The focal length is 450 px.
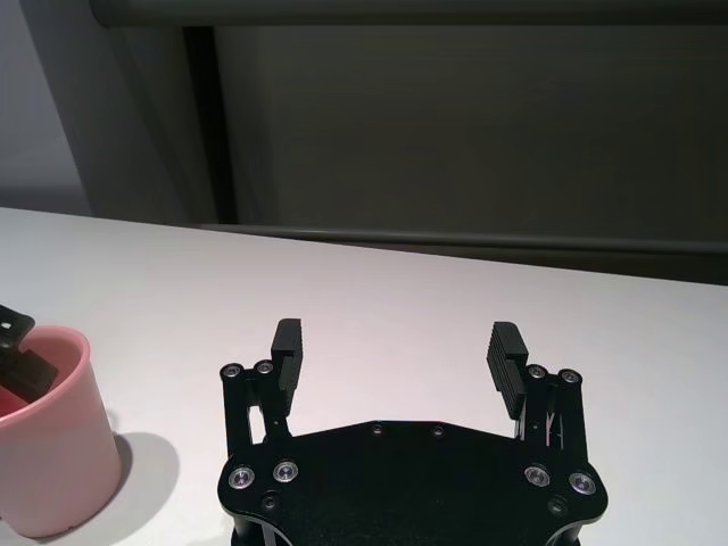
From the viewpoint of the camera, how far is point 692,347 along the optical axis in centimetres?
33.3

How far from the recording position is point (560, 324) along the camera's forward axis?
0.359 meters

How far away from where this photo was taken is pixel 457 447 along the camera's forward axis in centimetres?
11.0

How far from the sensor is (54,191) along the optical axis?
61.3 centimetres

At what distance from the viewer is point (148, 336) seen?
1.146 feet

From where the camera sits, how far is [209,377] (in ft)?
1.017

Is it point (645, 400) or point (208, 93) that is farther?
point (208, 93)

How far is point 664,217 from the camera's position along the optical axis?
2.932ft

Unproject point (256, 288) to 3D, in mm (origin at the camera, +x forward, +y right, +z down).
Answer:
(410, -101, 10)

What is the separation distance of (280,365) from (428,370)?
184mm

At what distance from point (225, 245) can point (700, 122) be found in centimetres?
84.6

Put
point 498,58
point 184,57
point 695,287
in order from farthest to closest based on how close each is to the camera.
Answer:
1. point 184,57
2. point 498,58
3. point 695,287

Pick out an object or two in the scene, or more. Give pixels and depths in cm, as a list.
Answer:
- cup (47,439): 18.8 cm
- worktop (397,307): 38.1 cm

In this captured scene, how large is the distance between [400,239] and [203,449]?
58.9 cm

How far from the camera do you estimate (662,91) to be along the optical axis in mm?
775

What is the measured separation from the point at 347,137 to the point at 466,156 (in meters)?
0.236

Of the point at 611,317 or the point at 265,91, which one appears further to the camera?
the point at 265,91

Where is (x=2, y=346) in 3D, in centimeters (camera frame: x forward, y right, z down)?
(20.4, -16.8, 3.2)
